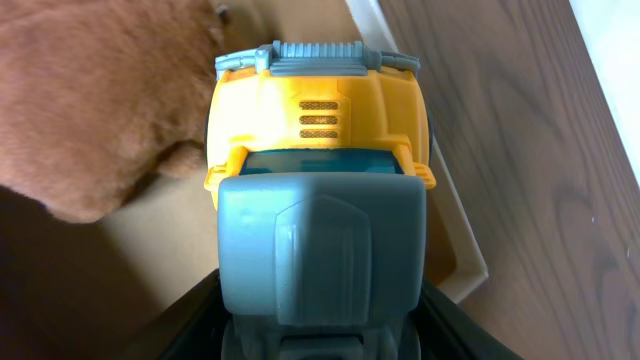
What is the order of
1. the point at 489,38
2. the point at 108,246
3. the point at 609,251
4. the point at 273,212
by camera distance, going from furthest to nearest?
the point at 609,251 > the point at 489,38 > the point at 108,246 > the point at 273,212

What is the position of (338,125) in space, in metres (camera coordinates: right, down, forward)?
(0.005, -0.013, 0.076)

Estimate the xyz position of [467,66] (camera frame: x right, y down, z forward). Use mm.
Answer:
(115, -86, 247)

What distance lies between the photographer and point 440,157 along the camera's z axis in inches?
9.59

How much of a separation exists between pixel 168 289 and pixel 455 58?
0.823ft

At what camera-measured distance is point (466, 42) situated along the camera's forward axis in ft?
0.804

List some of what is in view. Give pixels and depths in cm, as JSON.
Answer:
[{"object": "toy truck", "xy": [315, 111], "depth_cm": 7.6}]

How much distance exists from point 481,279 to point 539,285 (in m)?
0.072

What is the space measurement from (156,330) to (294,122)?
53mm

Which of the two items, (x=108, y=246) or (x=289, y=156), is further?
(x=108, y=246)

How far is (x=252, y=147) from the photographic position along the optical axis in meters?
0.078

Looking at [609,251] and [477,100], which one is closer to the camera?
[477,100]

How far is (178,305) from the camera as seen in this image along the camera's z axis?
7.5 centimetres

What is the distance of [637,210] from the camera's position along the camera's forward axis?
334 millimetres

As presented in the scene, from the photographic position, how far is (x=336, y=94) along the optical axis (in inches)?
2.99

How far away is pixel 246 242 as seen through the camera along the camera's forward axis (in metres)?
0.062

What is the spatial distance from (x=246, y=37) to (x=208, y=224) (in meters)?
0.111

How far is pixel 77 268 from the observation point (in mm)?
169
